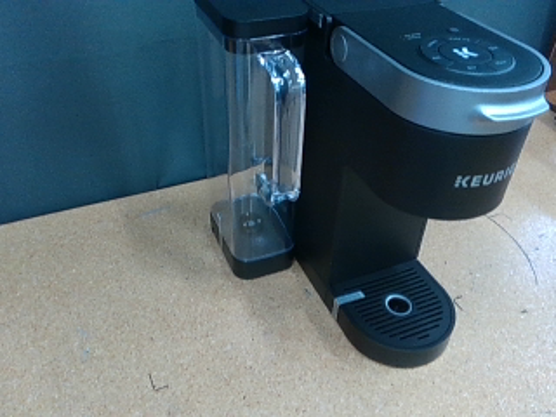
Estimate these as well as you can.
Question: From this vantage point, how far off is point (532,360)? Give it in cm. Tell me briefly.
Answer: The estimated depth of point (532,360) from the camera is 54.8 cm.

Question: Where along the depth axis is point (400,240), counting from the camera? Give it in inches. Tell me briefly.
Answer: The z-distance from the camera to point (400,240) is 22.7 in.

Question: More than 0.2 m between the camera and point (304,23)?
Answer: Yes.

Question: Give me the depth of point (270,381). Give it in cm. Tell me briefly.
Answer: Point (270,381) sits 51.4 cm from the camera.

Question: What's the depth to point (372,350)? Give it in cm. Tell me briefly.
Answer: Point (372,350) sits 52.9 cm from the camera.

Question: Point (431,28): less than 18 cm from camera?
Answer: No.

